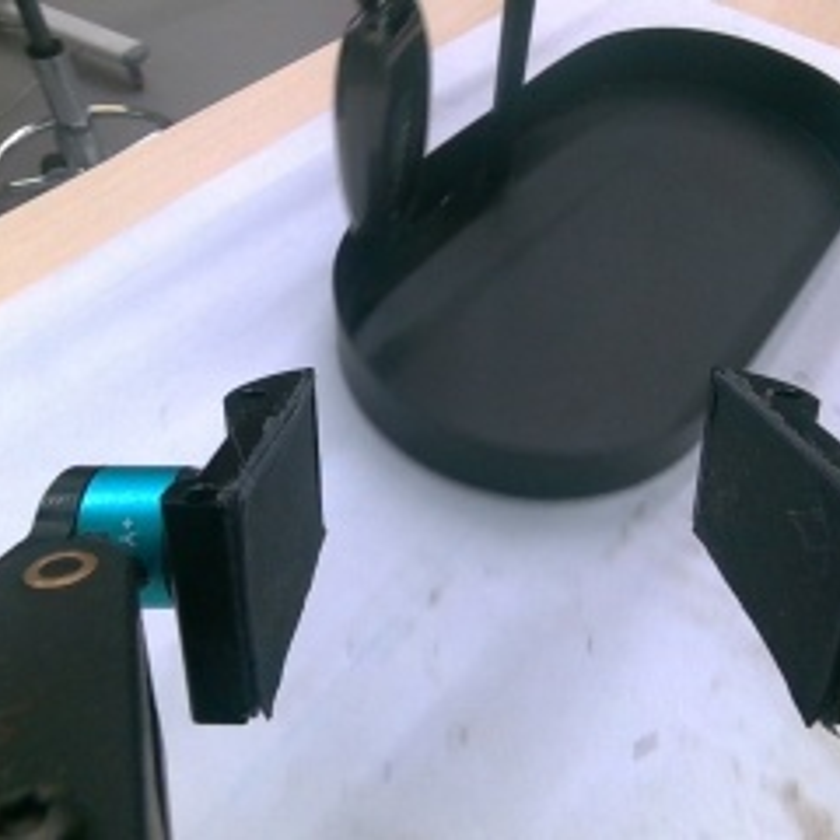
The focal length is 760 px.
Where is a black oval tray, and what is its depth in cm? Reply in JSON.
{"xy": [589, 271], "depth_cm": 32.5}
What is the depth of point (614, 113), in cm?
39.8
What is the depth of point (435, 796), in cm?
20.0
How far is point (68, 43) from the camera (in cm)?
148.5
